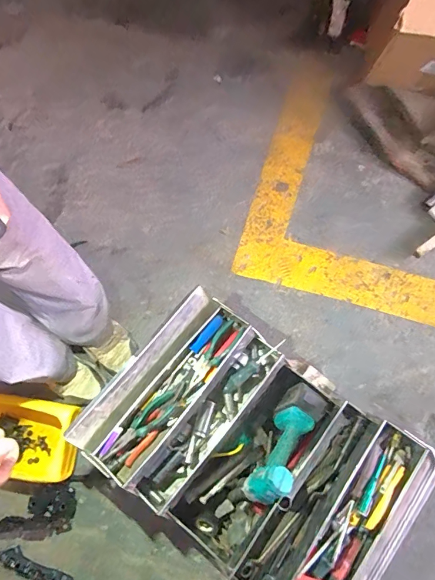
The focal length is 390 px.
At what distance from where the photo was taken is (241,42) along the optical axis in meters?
1.44

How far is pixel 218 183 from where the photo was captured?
3.961 feet

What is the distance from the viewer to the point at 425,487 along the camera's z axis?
74.8cm

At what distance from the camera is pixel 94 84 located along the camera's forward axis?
1386 millimetres

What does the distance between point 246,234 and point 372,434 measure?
0.62m

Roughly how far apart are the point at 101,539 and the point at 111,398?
0.36 m

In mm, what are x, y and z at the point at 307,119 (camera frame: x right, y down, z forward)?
(280, -525, 1289)

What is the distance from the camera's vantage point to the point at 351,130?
1.24 m

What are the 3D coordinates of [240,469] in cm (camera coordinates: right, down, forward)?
(5.2, 40.7, 84.8)

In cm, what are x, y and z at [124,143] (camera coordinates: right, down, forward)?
(-29.3, -45.6, 127.9)

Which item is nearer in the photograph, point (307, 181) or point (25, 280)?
point (25, 280)

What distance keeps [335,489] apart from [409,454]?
15.9 centimetres

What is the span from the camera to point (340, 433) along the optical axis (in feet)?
2.61

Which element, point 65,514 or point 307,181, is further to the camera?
point 307,181

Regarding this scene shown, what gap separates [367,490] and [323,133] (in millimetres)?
1008

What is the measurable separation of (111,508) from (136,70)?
52.80 inches

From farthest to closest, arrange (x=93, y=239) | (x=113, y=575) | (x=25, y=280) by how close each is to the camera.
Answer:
(x=93, y=239), (x=113, y=575), (x=25, y=280)

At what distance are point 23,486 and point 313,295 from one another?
2.819ft

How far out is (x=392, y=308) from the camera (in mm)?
1036

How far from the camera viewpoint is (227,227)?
1.14 metres

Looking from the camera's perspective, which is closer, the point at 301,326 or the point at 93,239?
the point at 301,326

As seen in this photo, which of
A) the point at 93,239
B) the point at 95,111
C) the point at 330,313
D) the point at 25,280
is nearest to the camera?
the point at 25,280

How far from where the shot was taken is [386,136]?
1.22m
